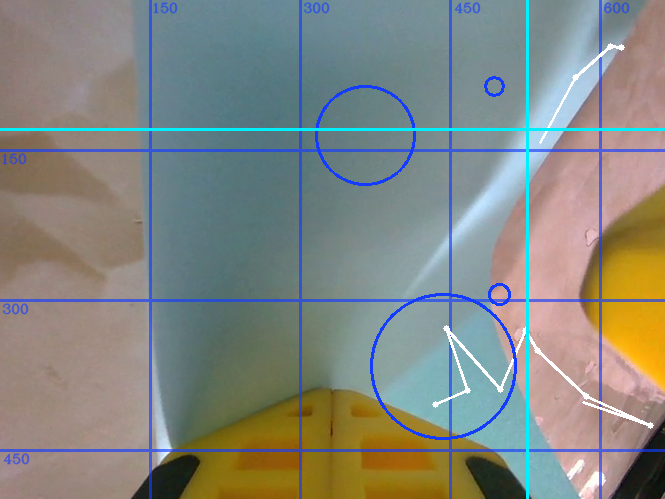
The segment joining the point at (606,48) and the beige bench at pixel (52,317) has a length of 0.164m.
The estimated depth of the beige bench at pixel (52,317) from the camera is 0.057m.
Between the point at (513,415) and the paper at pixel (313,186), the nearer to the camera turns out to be the paper at pixel (313,186).
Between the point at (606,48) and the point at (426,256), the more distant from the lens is the point at (606,48).
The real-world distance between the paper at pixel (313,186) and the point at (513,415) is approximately 0.130m.
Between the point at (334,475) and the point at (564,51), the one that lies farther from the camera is the point at (564,51).
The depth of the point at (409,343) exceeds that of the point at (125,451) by 0.039m.
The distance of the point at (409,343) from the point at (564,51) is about 0.092m.
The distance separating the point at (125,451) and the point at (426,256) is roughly 0.073m.
